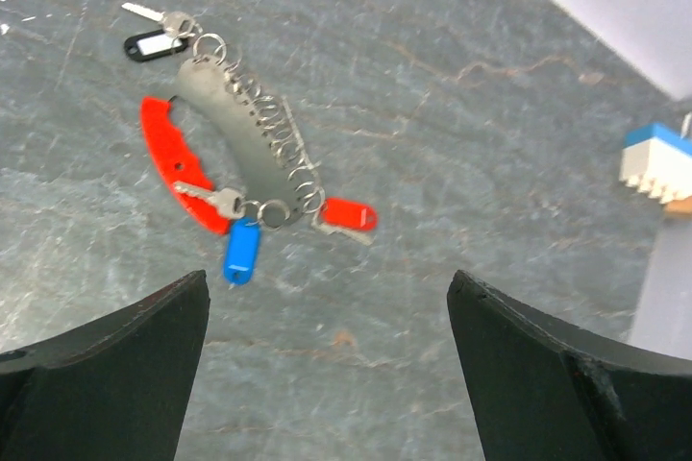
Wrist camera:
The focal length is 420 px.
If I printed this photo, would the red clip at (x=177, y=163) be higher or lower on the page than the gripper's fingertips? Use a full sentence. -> The red clip at (x=177, y=163) is higher in the photo.
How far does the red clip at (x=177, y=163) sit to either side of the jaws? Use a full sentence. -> In the left-right direction, the red clip at (x=177, y=163) is displaced from the claw by 11.3 cm left.
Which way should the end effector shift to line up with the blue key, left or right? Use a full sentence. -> To line up with the blue key, the gripper must shift left.
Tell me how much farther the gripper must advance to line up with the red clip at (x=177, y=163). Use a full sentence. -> For the fingertips to be even with the red clip at (x=177, y=163), the arm must advance 15.1 cm.
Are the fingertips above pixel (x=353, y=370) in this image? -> Yes.
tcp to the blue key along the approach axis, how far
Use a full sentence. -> In the pointing direction, the distance still to close between the jaws and the blue key is 11.3 cm.
